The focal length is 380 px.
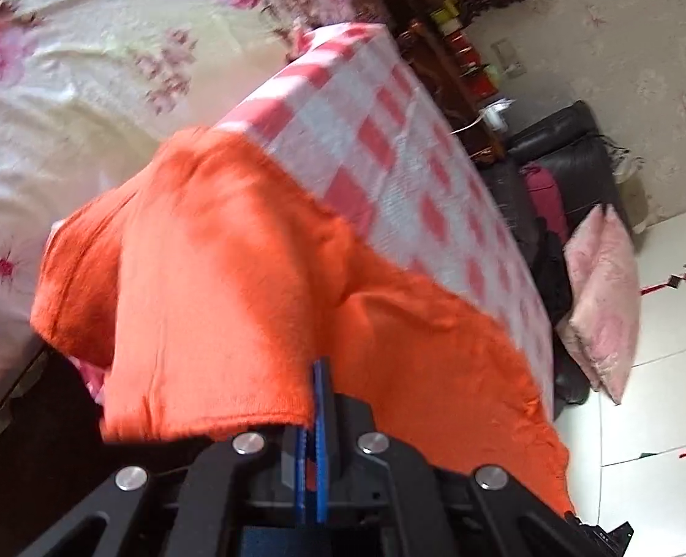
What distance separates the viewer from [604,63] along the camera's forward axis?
1.137 meters

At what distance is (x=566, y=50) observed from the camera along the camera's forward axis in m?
1.176

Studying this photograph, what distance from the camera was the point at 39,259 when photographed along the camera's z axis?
0.221 m

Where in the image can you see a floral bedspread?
[8, 87]

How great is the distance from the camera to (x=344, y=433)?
0.084m

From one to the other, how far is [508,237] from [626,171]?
1079 millimetres

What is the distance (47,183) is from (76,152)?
0.043 meters

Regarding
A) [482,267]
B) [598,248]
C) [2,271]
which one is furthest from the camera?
[598,248]

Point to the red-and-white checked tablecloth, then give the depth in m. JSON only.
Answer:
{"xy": [395, 149], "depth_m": 0.414}

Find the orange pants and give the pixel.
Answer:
(255,302)

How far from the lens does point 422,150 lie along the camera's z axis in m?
0.482

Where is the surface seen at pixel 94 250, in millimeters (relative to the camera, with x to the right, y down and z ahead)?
(-109, -13, 140)

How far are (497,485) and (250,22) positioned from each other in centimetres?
65.3

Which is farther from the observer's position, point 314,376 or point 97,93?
point 97,93

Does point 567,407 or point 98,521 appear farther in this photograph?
point 567,407

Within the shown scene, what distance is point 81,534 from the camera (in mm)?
44

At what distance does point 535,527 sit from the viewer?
0.054 m

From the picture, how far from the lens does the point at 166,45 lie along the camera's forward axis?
0.356m

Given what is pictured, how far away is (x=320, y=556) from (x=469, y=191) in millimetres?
557

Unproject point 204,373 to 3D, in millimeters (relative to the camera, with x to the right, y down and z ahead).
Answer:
(-38, 27, 98)
